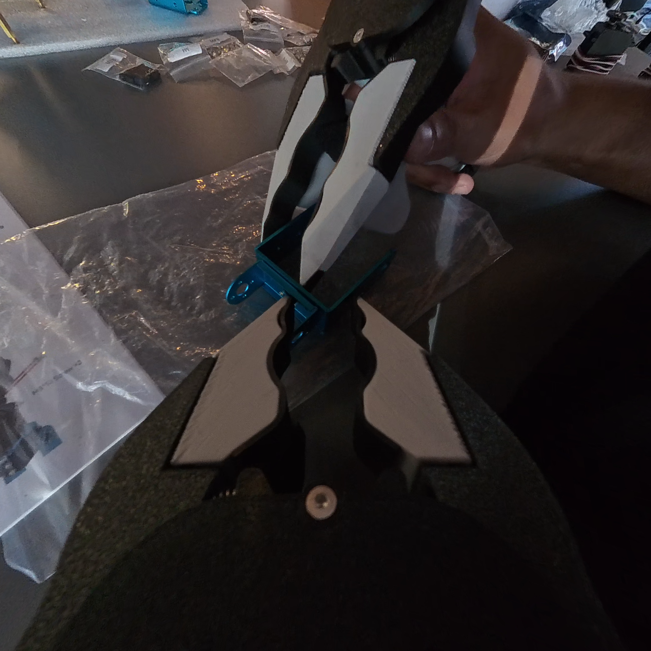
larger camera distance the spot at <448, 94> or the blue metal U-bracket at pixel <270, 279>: the blue metal U-bracket at pixel <270, 279>
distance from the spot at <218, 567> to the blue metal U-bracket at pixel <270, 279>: 130 mm
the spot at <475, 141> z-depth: 153 mm
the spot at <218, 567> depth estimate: 43 mm
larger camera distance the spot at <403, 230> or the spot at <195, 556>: the spot at <403, 230>
